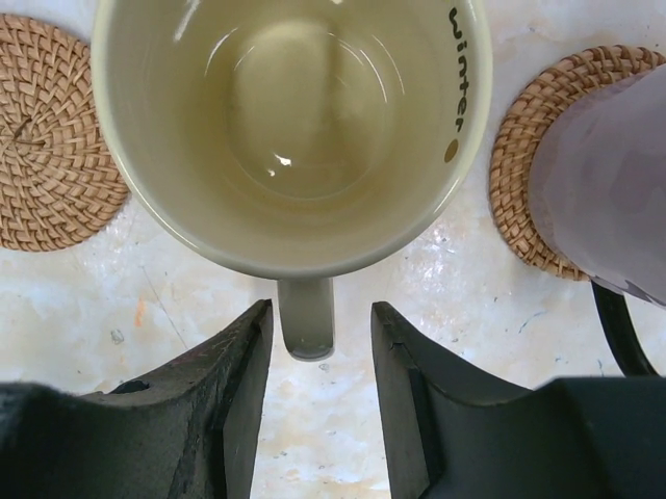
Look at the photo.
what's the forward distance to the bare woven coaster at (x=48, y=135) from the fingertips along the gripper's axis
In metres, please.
0.070 m.
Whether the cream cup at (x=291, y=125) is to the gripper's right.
No.
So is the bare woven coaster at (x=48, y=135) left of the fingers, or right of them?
Left.
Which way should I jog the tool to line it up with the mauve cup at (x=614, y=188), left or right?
Right.
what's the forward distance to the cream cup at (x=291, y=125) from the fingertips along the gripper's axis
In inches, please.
2.7 in.
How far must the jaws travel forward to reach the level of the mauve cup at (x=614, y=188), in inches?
0.6 in.
